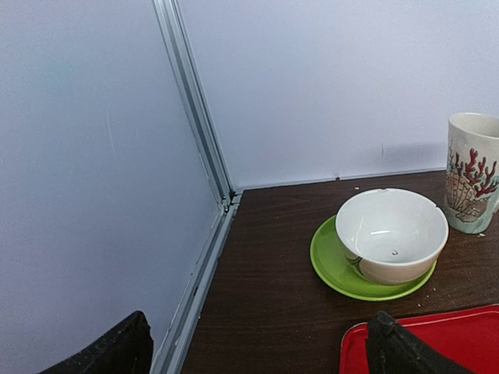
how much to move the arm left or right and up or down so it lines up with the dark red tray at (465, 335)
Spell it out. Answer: twenty centimetres to the right, then ten centimetres down
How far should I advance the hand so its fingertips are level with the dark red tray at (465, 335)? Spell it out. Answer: four centimetres
